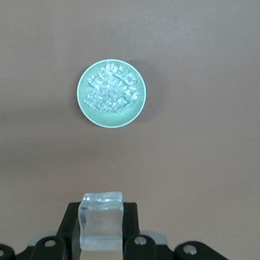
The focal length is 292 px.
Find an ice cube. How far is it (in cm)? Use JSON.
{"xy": [101, 220], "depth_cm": 14.4}
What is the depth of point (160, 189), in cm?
65.8
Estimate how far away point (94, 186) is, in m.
0.658
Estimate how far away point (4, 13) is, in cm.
59.1
